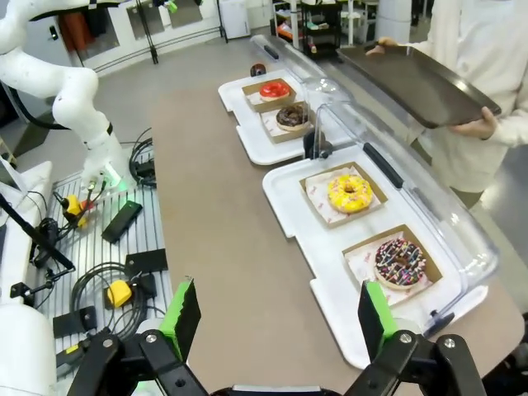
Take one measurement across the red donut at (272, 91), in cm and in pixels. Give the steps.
True span ≈ 9.0 cm
Edges: (260, 94), (288, 87)
Span in the image = √((288 − 260)² + (94 − 87)²) = 29 px
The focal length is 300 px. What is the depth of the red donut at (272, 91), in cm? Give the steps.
Distance = focal length × true span ÷ span in the image = 300 × 9.0 ÷ 29 = 93.1 cm
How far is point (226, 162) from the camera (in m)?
0.74
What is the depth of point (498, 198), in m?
1.59
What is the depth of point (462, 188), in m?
0.80
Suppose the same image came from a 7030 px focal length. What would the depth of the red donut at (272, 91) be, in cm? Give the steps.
Distance = focal length × true span ÷ span in the image = 7030 × 9.0 ÷ 29 = 2181.7 cm
